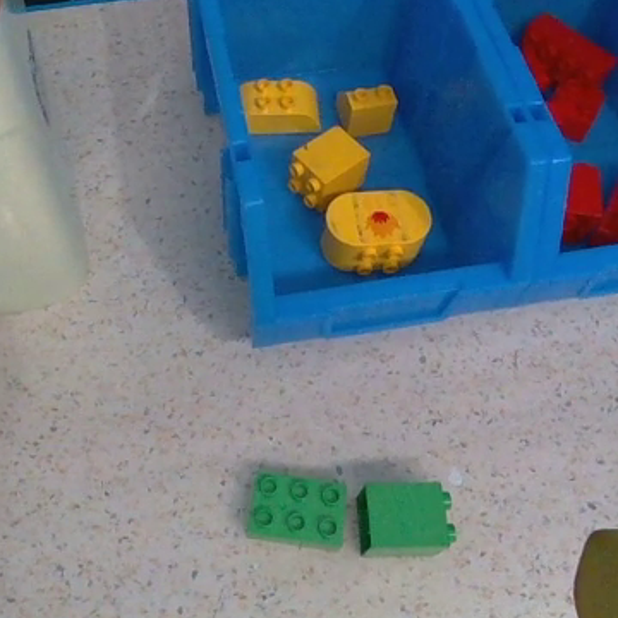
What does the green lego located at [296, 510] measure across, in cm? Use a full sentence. The green lego located at [296, 510] has a width of 3.2 centimetres.
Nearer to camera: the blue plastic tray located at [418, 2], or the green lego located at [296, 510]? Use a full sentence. In this photo, of the blue plastic tray located at [418, 2] and the green lego located at [296, 510], the one closer to the camera is the green lego.
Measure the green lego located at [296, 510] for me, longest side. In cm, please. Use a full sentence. Based on the photo, the length of the green lego located at [296, 510] is estimated at 4.7 centimetres.
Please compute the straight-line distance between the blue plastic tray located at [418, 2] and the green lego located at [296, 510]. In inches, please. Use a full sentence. Measured in 3D, the distance from the blue plastic tray located at [418, 2] to the green lego located at [296, 510] is 12.6 inches.
